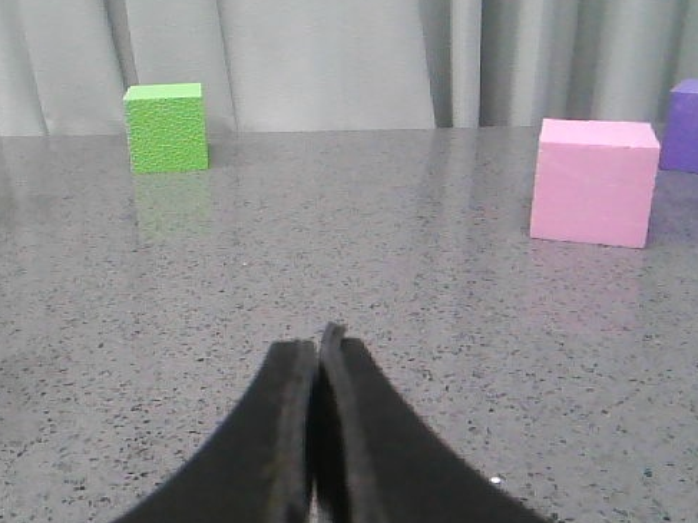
which one closer to camera, the point at (612, 135) or the point at (479, 2)?
Answer:
the point at (612, 135)
How far into the scene is the point at (208, 472), counting from the camera in cm?
Answer:
7.7 cm
How far apart, point to point, are the point at (612, 135) and the point at (248, 363) in cm?
Answer:
25.1 cm
Give the depth of the point at (291, 121) relative to the camera. (Unit: cm)
Answer:
68.8 cm
I'd like the distance from the camera to the point at (56, 517). (Unit: cm)
Answer:
22.2 cm
